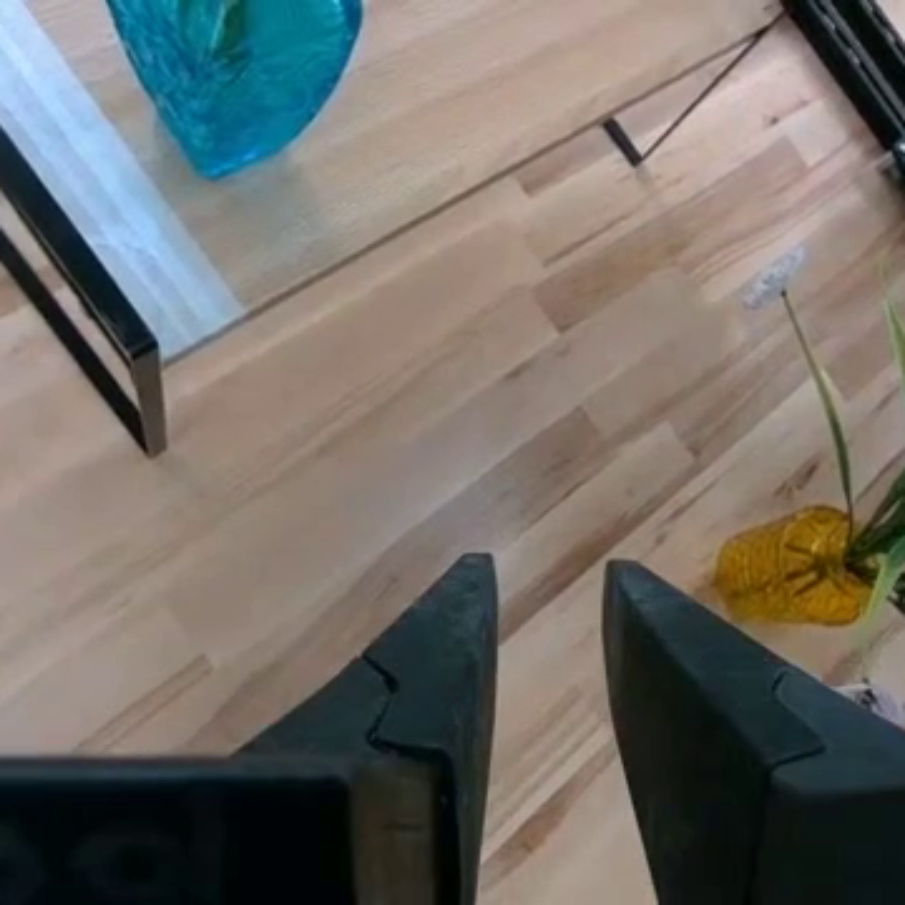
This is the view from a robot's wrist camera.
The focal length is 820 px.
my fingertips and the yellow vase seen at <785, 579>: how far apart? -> 43.2 centimeters
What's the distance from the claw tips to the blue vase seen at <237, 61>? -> 24.7 centimeters
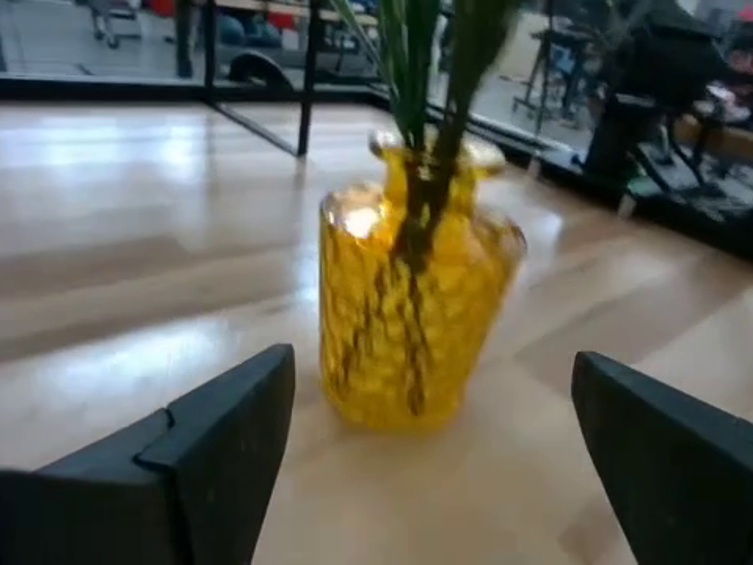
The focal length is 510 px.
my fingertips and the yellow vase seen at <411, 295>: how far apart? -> 5.7 centimeters
